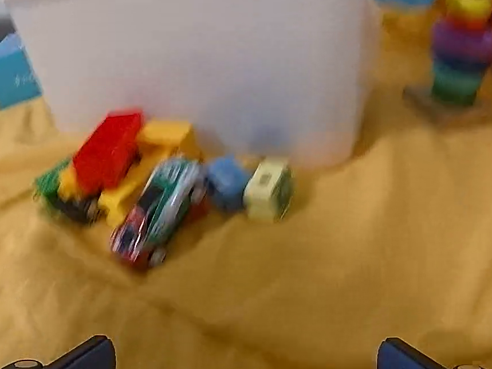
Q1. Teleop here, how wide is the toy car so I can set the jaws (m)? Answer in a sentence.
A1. It measures about 0.026 m.

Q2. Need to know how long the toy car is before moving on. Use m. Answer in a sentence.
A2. I'd put the toy car at 0.062 m.

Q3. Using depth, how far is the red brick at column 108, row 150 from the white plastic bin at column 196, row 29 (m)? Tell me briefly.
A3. Roughly 0.083 m in a straight line.

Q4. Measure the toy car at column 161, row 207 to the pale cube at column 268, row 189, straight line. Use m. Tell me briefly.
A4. Close to 0.055 m.

